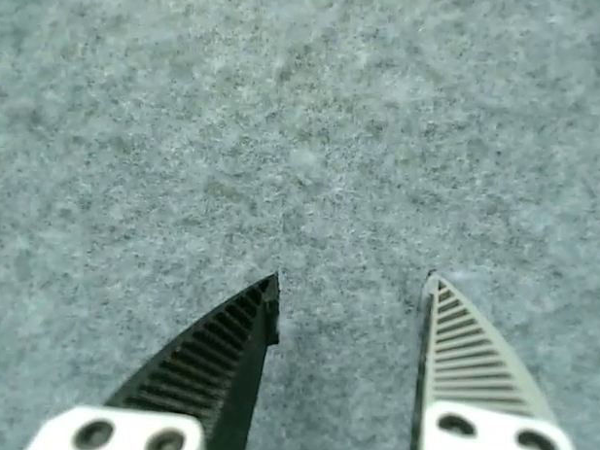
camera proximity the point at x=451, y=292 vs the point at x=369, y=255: point at x=451, y=292
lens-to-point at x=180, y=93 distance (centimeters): 14.2
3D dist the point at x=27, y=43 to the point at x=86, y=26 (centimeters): 2.2
